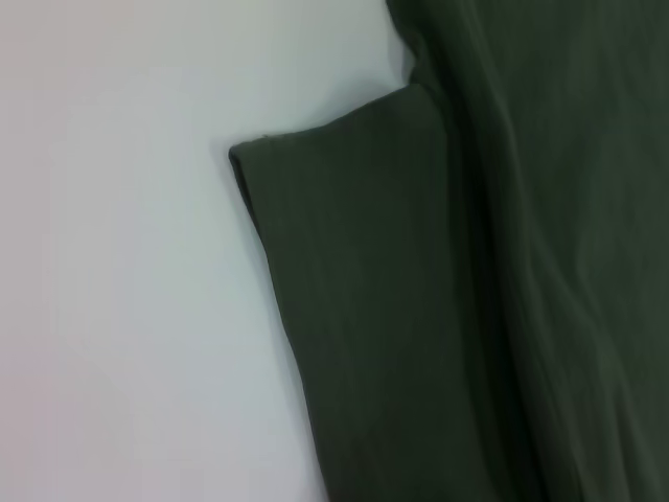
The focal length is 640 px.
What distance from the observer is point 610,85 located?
0.301 meters

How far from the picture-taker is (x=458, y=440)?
0.690 ft

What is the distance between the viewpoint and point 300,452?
187mm

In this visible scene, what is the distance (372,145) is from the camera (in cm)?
22.8

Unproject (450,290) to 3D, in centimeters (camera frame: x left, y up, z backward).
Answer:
(-4.3, -1.2, -22.7)

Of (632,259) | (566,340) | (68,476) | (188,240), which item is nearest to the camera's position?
(68,476)

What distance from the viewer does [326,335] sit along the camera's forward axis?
200 millimetres

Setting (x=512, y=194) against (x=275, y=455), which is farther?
(x=512, y=194)

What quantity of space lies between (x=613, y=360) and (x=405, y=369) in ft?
0.283

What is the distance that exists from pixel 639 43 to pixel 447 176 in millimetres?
158

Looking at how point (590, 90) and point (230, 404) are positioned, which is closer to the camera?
point (230, 404)

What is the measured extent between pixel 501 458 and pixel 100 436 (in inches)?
5.05

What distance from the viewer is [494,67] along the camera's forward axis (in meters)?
0.264

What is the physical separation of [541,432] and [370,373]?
0.198 feet

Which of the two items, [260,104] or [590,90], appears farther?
[590,90]

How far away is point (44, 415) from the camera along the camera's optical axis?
0.526 feet

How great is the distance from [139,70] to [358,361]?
0.114 meters

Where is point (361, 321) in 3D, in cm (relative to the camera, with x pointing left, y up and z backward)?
(-1.1, -2.2, -20.7)

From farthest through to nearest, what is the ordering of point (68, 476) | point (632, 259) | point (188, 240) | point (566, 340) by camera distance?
point (632, 259) > point (566, 340) > point (188, 240) > point (68, 476)

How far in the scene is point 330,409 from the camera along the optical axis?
194mm

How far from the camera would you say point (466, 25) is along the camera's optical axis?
0.256 metres

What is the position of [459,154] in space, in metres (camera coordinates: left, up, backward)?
(-0.050, 0.039, -0.243)

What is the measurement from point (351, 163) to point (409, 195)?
25 mm
